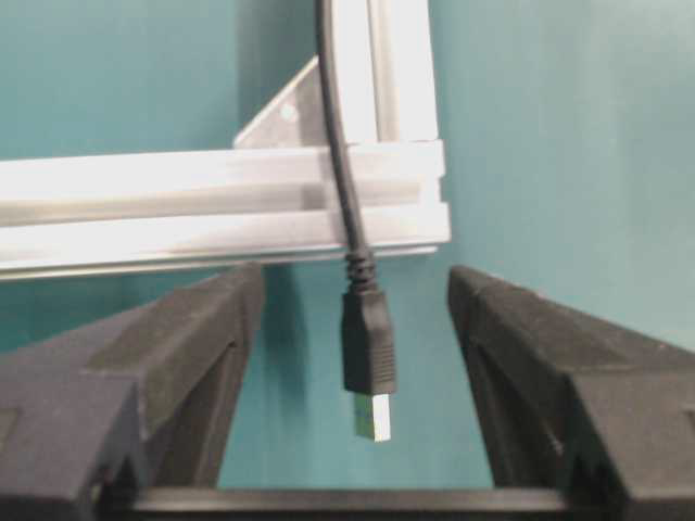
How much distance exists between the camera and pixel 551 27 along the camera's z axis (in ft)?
0.77

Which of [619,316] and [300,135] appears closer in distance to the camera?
[300,135]

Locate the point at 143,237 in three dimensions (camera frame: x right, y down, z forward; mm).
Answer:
(-53, -5, 190)

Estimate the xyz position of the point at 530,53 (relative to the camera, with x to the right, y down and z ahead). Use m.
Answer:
(0.066, -0.068, 0.233)

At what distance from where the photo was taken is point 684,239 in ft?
0.75

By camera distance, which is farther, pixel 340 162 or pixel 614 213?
pixel 614 213

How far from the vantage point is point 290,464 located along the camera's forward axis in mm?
208

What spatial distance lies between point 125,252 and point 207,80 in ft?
0.22

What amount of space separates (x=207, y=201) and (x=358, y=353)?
62mm

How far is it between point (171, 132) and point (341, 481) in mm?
121

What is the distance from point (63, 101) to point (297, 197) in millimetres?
84

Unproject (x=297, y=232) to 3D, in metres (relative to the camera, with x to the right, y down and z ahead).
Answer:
(-0.011, -0.007, 0.194)

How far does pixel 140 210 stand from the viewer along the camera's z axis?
197 mm

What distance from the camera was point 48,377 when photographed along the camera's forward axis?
81mm

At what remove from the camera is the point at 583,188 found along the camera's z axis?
0.746ft

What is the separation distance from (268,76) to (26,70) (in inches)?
3.02

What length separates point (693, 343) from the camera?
223 millimetres

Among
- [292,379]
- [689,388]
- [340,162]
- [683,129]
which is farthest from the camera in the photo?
[683,129]

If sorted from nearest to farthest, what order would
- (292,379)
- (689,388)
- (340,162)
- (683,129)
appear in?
(689,388) → (340,162) → (292,379) → (683,129)

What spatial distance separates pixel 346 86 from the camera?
20.2cm

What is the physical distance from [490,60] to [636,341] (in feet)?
0.52

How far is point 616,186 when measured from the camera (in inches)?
9.00

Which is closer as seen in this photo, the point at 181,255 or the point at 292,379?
the point at 181,255
